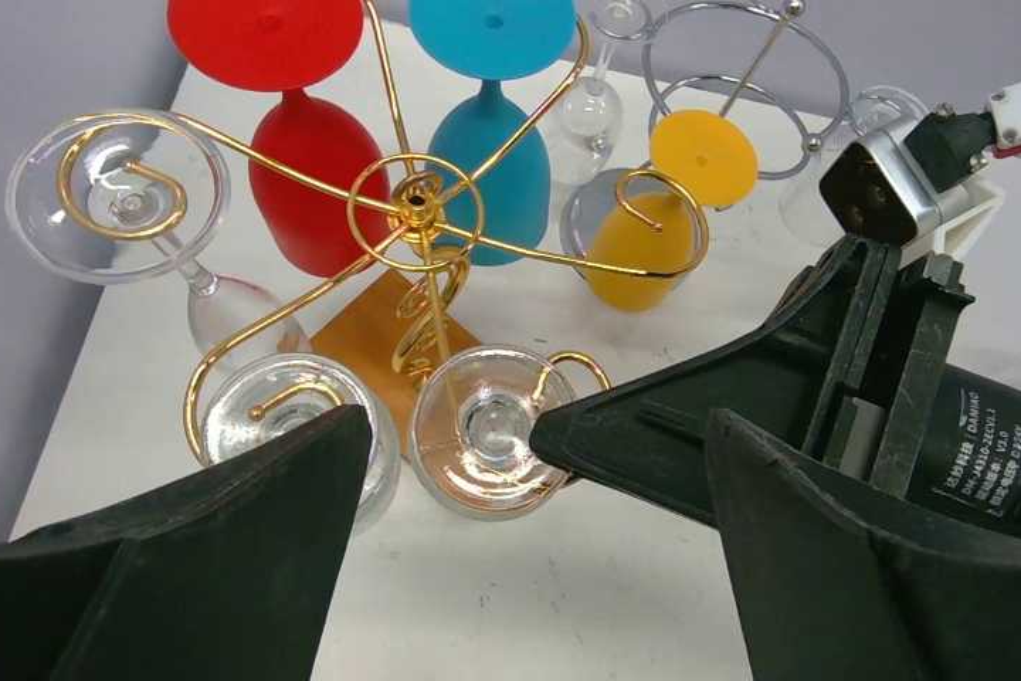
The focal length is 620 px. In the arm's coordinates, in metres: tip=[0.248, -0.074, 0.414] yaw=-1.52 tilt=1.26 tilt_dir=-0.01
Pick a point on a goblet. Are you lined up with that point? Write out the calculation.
Goblet: pixel (119, 183)
Spot straight below the gripper: (508, 460)
Offset right in the picture: about -0.143 m
Offset up in the picture: about 0.093 m
Picture right, in the arm's axes = (cos(yaw), sin(yaw)) = (cos(-1.52), sin(-1.52)) = (0.051, -0.999)
Picture up, in the arm's axes = (-sin(yaw), cos(yaw)) = (0.999, 0.051)
Move = offset right * picture right + offset up * picture up = -0.143 * (0.051, -0.999) + 0.093 * (0.999, 0.051) = (0.086, 0.148) m
New position = tip + move = (0.248, -0.074) + (0.086, 0.148) = (0.334, 0.074) m
Distance to move = sqrt(0.086^2 + 0.148^2) = 0.171 m
Lined up (within 0.02 m)? 0.171 >= 0.02, so no
